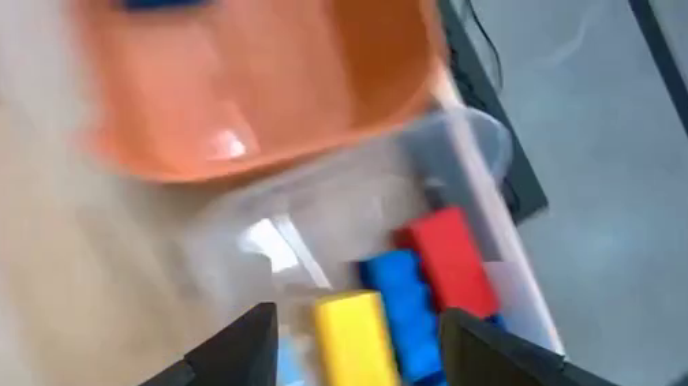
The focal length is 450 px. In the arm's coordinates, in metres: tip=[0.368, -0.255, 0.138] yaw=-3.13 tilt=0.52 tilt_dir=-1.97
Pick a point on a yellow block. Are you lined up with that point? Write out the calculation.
Yellow block: pixel (355, 358)
Spot straight below the gripper: (283, 309)
Offset right in the image ≈ 0.029 m
Offset up in the image ≈ -0.022 m
Image right, in the arm's axes = (cos(yaw), sin(yaw)) = (cos(-3.13), sin(-3.13)) = (-1.000, -0.012)
Image up, in the arm's axes = (-sin(yaw), cos(yaw)) = (0.012, -1.000)
Move = offset right · image right + offset up · image up = 0.029 · (-1.000, -0.012) + (-0.022) · (0.012, -1.000) = (-0.029, 0.022) m
Target = tip + move = (0.368, -0.255) + (-0.029, 0.022) = (0.339, -0.233) m
Distance to move = √((-0.029)² + 0.022²) = 0.036 m
Lined up (within 0.02 m)? 0.036 ≥ 0.02, so no
